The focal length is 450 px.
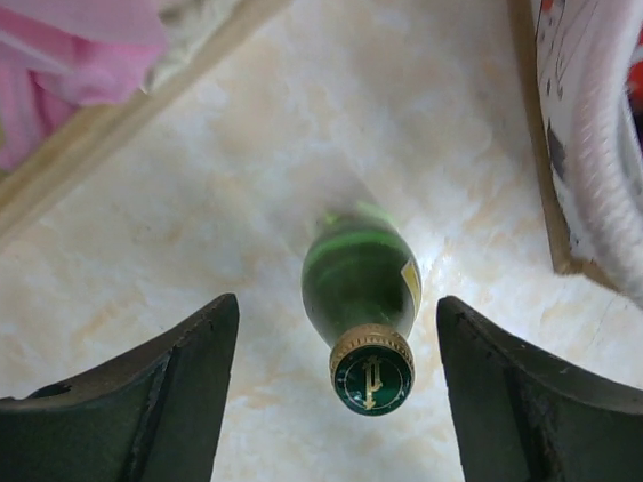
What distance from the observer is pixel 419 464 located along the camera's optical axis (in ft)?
1.16

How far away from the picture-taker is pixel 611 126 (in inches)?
3.62

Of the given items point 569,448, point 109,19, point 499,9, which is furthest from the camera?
point 499,9

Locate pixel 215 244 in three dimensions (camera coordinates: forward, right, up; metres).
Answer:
(0.329, -0.078, -0.003)

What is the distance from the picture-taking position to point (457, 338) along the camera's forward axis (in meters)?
0.12

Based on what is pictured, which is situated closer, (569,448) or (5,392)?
(569,448)

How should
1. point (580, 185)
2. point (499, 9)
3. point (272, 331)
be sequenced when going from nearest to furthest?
point (580, 185) < point (499, 9) < point (272, 331)

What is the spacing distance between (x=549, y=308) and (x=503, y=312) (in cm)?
3.5

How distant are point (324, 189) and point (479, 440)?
0.23 metres

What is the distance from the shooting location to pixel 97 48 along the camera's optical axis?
21.5 cm

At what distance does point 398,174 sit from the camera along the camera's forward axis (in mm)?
311

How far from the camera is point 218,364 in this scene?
0.13m

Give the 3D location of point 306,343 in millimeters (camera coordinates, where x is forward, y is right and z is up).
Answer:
(339, -11, -78)

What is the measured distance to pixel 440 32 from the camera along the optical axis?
0.29 m

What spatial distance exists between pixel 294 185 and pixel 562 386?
0.26m

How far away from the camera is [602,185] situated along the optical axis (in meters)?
0.09

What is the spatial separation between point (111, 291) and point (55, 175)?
0.10m

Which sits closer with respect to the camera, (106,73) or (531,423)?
(531,423)

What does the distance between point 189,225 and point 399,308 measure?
0.651 ft

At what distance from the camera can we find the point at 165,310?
342 millimetres

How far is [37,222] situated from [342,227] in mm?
239

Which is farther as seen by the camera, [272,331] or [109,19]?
[272,331]

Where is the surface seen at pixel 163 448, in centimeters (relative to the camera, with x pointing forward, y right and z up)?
(8.8, -3.1, -4.1)
